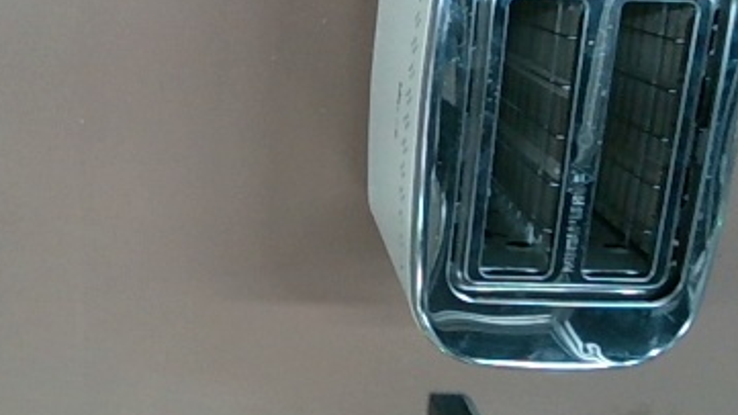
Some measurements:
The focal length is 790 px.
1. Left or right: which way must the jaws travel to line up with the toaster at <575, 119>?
right
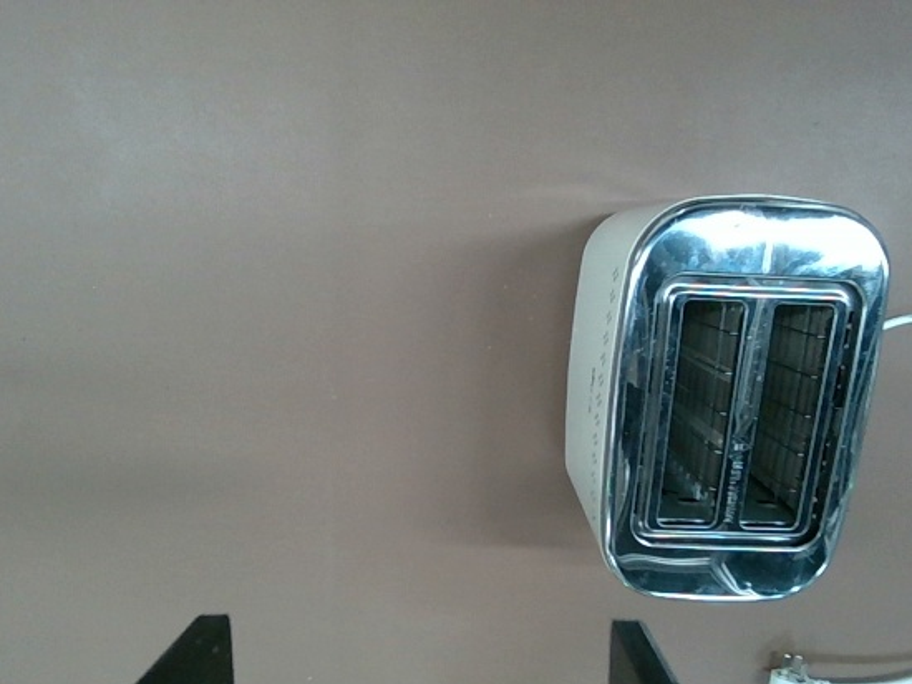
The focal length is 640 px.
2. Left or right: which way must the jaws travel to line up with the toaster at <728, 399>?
right
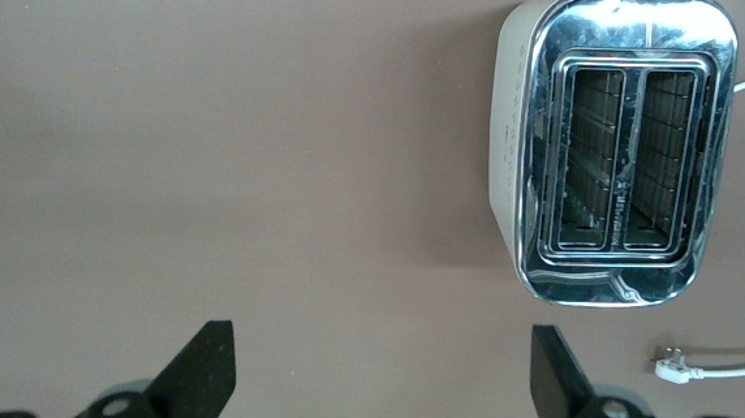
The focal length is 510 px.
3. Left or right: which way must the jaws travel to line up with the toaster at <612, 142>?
right
